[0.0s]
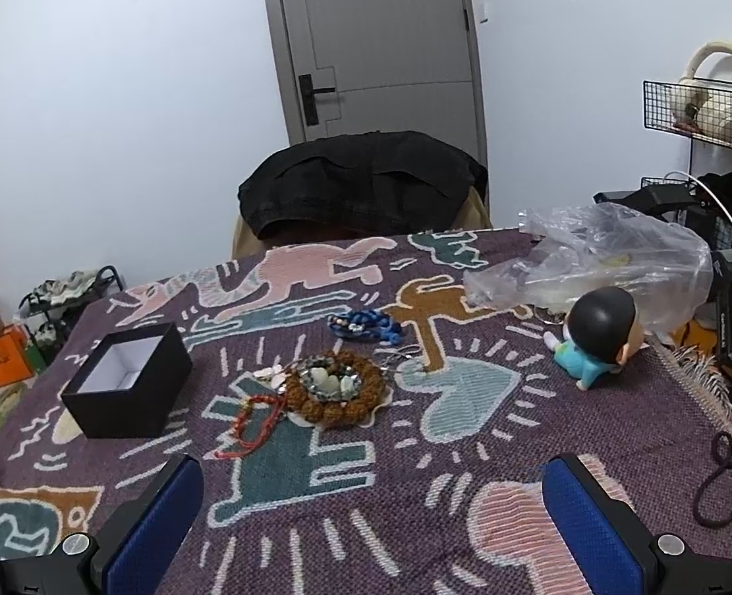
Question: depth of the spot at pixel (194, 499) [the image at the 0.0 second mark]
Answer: About 94mm.

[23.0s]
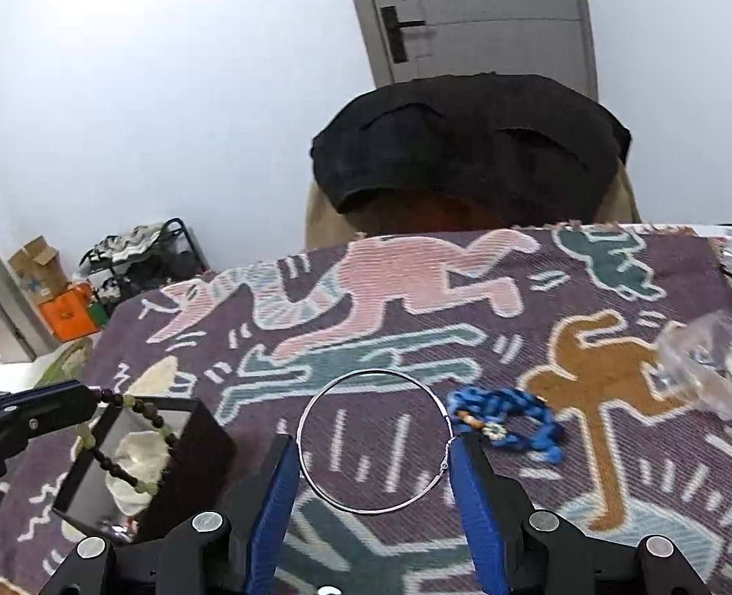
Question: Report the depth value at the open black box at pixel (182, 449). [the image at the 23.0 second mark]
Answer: About 230mm.

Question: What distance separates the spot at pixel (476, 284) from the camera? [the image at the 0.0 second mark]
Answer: About 429mm.

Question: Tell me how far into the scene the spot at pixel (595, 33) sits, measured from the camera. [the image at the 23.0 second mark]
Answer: About 1133mm.

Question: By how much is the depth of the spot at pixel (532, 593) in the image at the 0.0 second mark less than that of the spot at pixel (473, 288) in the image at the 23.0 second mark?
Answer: 213mm.

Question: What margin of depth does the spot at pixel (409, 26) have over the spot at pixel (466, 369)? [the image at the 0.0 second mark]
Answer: About 1141mm.

